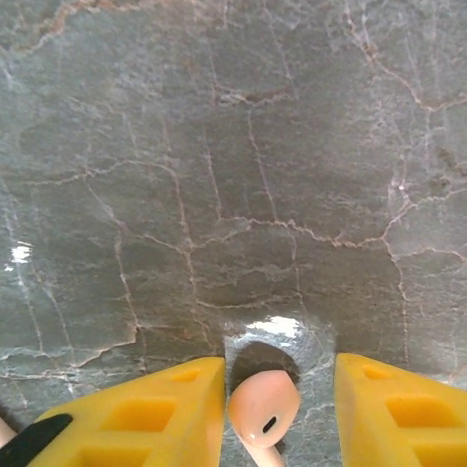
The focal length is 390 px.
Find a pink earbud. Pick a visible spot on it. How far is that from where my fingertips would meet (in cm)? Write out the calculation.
Where the fingertips would meet: at (281, 370), depth ≈ 9.3 cm
Pink earbud: at (263, 406), depth ≈ 8.6 cm
Ahead = object depth - fingertip depth = 8.6 - 9.3 = -0.7 cm
Right of the fingertips ≈ -0.4 cm
Down from the fingertips ≈ 0.5 cm
Total distance = sqrt(ahead^2 + right^2 + down^2) = sqrt((-0.7)^2 + (-0.4)^2 + 0.5^2) = 0.9 cm
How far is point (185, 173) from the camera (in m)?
0.07
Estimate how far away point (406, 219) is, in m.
0.08
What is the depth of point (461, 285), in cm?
8.6
